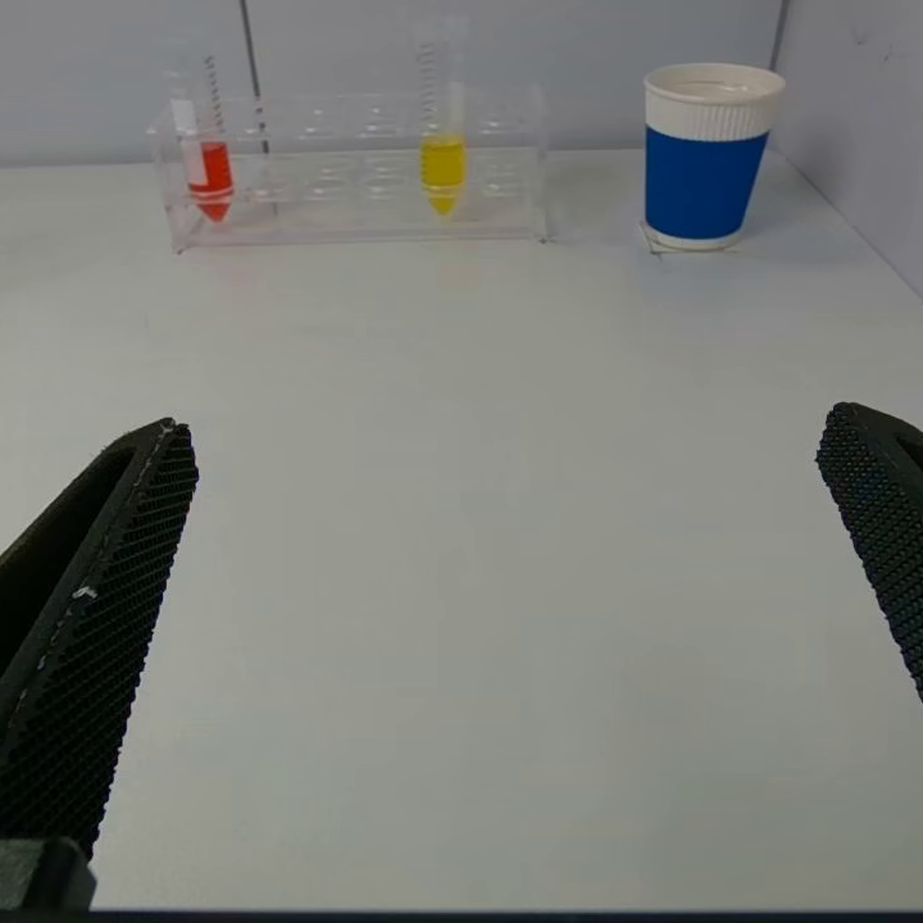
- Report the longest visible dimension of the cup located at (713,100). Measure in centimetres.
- 10.9 centimetres.
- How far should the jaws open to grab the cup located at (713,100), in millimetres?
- 63 millimetres.
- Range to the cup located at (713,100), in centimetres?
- 43.9 centimetres.
